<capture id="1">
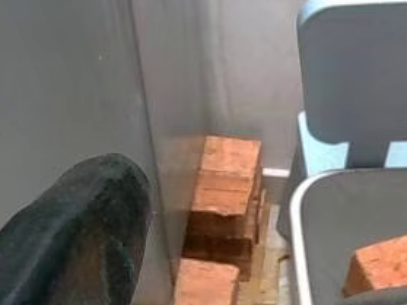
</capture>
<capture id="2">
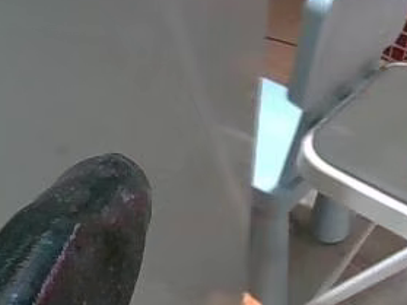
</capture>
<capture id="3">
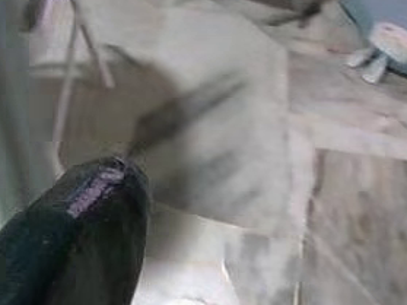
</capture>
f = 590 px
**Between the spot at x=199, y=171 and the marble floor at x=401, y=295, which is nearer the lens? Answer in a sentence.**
For the marble floor at x=401, y=295 versus the spot at x=199, y=171, closer to the camera is the marble floor at x=401, y=295.

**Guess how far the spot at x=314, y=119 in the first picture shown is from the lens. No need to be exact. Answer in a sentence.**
The range from the camera to the spot at x=314, y=119 in the first picture shown is 62cm.

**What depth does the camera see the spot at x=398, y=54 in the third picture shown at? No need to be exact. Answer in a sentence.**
The range from the camera to the spot at x=398, y=54 in the third picture shown is 141cm.

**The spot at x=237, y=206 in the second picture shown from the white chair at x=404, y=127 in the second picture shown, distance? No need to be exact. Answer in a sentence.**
The direct distance between the spot at x=237, y=206 in the second picture shown and the white chair at x=404, y=127 in the second picture shown works out to 35cm.

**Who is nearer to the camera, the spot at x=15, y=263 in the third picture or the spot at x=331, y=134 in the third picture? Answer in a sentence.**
Between the spot at x=15, y=263 in the third picture and the spot at x=331, y=134 in the third picture, the one that comes first in depth is the spot at x=15, y=263 in the third picture.

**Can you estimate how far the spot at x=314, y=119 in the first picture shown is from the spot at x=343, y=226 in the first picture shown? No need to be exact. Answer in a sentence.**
Taking depth into account, the spot at x=343, y=226 in the first picture shown and the spot at x=314, y=119 in the first picture shown are 12cm apart.

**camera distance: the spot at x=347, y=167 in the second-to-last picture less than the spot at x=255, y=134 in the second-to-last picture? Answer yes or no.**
no

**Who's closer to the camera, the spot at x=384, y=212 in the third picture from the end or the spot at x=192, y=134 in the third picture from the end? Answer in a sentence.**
Measured from the camera, the closer of the spot at x=384, y=212 in the third picture from the end and the spot at x=192, y=134 in the third picture from the end is the spot at x=384, y=212 in the third picture from the end.

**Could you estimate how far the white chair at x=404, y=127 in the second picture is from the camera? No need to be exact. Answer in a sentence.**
Seen from the camera, the white chair at x=404, y=127 in the second picture lies at a depth of 82cm.

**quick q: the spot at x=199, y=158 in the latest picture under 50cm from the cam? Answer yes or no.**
no

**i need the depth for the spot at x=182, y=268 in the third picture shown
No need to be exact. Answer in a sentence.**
The image puts the spot at x=182, y=268 in the third picture shown at a depth of 100cm.

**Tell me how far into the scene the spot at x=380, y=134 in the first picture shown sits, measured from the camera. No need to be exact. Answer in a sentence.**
In camera coordinates, the spot at x=380, y=134 in the first picture shown has a depth of 64cm.

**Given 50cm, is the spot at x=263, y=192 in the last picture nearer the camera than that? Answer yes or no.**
no

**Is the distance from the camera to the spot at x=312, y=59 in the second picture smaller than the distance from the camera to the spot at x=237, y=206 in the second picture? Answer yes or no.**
no

